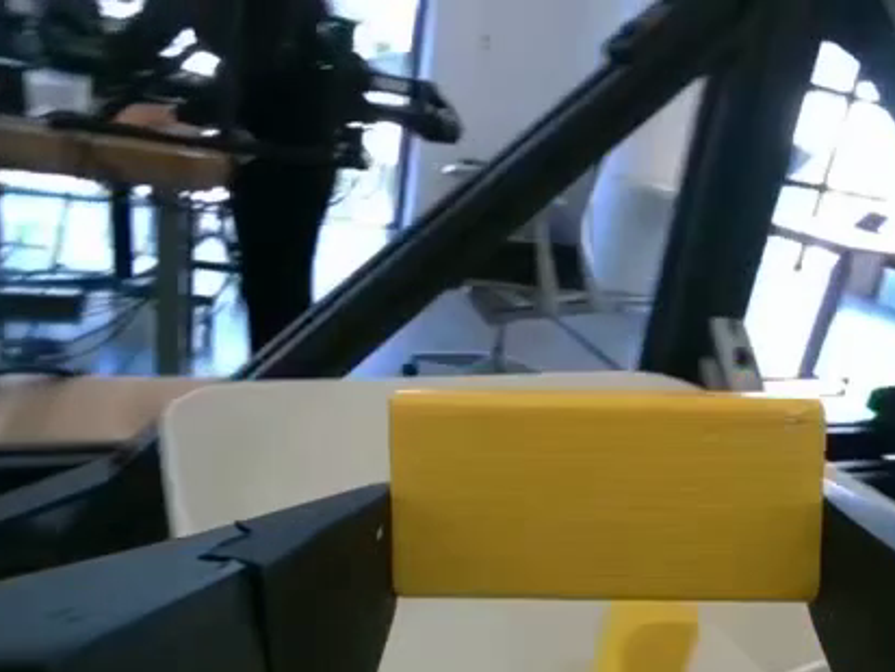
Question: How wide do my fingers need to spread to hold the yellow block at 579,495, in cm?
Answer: 2.8 cm

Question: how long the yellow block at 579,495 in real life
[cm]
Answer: 5.8 cm

